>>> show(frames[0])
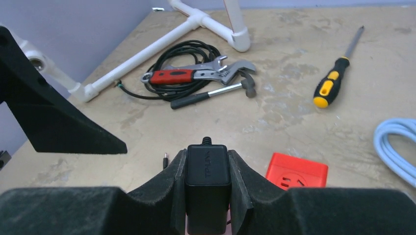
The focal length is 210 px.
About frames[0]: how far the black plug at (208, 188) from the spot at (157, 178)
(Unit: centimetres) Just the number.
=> 3.2
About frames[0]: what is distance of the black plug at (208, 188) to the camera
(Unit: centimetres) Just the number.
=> 11.5
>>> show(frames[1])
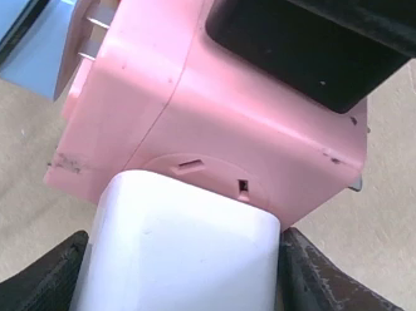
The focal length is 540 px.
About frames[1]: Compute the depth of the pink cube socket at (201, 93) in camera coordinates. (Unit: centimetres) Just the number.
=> 10.5
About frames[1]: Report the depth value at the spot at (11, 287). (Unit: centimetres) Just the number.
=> 10.3
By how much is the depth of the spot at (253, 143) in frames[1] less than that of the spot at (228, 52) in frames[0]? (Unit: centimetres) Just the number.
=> 35.7
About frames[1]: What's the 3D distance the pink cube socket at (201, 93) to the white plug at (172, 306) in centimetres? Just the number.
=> 4.3
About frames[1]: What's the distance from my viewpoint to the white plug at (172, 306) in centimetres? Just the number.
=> 10.8
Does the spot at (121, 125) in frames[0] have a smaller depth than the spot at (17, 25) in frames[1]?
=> Nope.
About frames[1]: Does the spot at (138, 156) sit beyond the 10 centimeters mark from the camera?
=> Yep.
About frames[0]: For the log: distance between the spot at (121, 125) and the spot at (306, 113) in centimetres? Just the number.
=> 35.9
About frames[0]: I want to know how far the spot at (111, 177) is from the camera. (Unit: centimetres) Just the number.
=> 38.1
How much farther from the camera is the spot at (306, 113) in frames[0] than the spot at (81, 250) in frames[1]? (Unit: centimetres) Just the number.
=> 19.3
